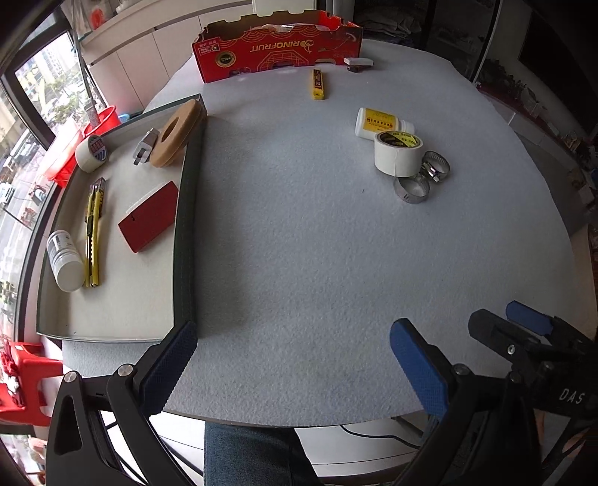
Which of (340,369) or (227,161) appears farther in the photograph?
(227,161)

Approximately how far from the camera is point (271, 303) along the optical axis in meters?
0.165

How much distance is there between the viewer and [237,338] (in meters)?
0.156

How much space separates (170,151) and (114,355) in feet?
0.641

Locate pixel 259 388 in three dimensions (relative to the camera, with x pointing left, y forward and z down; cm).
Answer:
(2.4, 14.1, 9.3)

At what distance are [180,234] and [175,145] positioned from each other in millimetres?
91

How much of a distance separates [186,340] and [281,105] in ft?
0.936

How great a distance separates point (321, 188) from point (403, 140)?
0.336 ft

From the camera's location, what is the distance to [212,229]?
188 millimetres

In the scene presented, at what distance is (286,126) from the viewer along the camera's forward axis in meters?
0.235

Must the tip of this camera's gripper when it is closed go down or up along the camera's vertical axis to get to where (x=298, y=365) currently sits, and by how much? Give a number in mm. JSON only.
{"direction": "down", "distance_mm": 42}

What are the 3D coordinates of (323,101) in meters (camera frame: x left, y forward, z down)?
(-0.040, 0.256, -0.206)

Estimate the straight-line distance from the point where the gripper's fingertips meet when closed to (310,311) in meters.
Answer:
0.034

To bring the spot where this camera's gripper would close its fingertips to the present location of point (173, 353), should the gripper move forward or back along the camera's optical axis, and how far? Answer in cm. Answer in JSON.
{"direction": "back", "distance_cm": 5.0}

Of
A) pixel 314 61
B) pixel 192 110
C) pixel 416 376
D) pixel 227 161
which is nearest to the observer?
pixel 416 376

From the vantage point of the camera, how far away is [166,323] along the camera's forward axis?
15.7cm

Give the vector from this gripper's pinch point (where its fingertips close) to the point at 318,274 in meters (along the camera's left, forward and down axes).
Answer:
(-0.019, 0.041, -0.020)

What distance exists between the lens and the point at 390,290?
6.49 inches

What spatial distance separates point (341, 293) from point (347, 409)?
87mm

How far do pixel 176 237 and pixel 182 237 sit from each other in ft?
0.034

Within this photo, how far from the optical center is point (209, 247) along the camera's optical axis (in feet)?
0.599

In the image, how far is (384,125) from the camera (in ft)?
0.635

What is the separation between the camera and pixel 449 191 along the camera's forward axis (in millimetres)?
198

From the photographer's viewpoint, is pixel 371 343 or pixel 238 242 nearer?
pixel 371 343

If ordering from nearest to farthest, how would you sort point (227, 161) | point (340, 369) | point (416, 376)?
point (416, 376), point (340, 369), point (227, 161)

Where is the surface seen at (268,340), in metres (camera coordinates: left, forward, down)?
(0.017, 0.155, 0.061)
